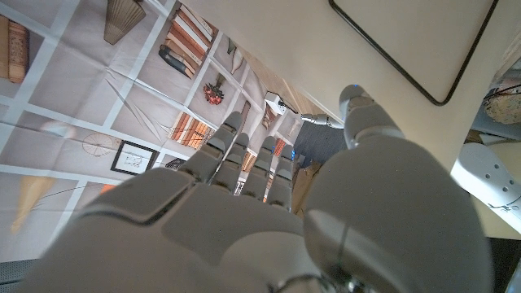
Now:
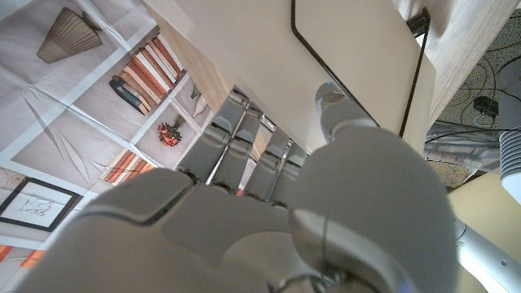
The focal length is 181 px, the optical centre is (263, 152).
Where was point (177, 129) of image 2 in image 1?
[219, 88]
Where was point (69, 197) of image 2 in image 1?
[151, 153]
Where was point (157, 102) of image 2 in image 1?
[199, 64]
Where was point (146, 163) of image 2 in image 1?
[199, 122]
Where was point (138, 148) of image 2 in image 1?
[191, 109]
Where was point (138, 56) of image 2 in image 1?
[176, 20]
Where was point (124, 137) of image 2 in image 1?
[178, 102]
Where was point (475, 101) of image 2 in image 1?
out of view
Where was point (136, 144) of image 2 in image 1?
[188, 106]
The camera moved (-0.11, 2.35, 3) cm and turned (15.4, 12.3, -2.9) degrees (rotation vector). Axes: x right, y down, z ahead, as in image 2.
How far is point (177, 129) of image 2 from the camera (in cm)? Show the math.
Match in image 1: (219, 88)
Lens distortion: small
With the camera's turn undone = (219, 88) rotated by (-15.4, -12.3, 2.9) degrees = (181, 133)
Parallax in x = 181 − 177 = 4 px, too small to triangulate
Estimated depth ≈ 67.9 cm
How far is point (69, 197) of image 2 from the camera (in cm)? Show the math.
Match in image 1: (151, 153)
Lens distortion: small
With the camera's turn undone = (151, 153) rotated by (-15.4, -12.3, 2.9) degrees = (80, 200)
Parallax in x = 80 − 69 = 11 px
Pixels from centre = 80 − 263 = -183 px
Depth = (focal length × move right − pixels from centre × move ahead) ÷ parallax = (181 × (-0.11) − (-183) × 3) ÷ 11 = (-19.91 − (-549)) ÷ 11 = 529.09 ÷ 11 = 48.1 cm
